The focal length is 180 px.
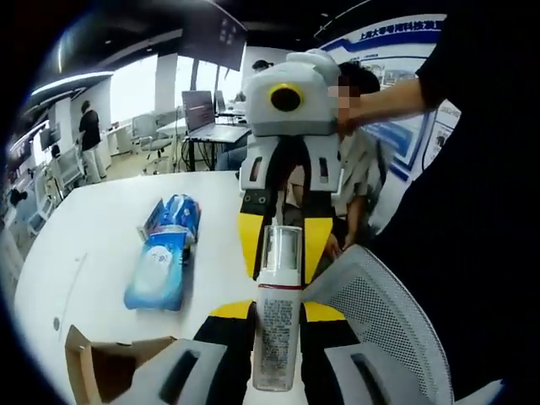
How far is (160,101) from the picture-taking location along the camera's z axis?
2631 mm

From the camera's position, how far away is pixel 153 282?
23.7 cm

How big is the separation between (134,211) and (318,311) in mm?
586

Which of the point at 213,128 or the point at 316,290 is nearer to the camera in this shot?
the point at 316,290

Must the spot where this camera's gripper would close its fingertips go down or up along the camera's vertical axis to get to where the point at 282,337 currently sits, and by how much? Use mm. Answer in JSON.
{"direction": "down", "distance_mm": 18}

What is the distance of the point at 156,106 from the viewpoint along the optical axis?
104.20 inches

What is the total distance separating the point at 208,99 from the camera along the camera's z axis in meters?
0.802

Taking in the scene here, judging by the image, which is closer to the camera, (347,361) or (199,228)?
(347,361)

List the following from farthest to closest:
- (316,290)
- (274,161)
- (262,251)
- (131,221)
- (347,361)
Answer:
(131,221) > (316,290) > (274,161) > (262,251) > (347,361)

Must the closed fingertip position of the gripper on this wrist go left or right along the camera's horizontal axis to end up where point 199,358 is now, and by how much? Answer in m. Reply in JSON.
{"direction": "left", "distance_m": 0.025}

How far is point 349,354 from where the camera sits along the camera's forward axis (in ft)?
0.160

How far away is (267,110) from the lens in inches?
4.77

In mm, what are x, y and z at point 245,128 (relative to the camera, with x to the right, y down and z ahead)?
(-195, -536, 937)

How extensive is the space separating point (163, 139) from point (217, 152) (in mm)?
1263

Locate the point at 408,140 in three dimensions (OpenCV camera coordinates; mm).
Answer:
(1066, -647, 1053)

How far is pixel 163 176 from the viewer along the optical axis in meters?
0.605

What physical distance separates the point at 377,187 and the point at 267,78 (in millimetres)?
1082

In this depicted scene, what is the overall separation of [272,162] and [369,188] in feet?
3.066

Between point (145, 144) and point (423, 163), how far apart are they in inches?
130.00

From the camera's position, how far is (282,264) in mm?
112

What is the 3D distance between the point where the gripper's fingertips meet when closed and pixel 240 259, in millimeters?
249

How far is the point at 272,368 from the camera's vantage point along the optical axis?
3.15 inches

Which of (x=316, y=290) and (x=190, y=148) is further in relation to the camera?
(x=190, y=148)

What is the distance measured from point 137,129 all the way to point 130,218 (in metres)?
3.658

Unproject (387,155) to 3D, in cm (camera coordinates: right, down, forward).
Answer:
(69.8, -40.8, 92.5)

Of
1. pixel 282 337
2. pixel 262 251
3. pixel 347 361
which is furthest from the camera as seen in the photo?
pixel 262 251

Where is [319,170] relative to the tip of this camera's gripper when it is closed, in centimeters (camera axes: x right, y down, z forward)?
(3.5, -8.9, 1.0)
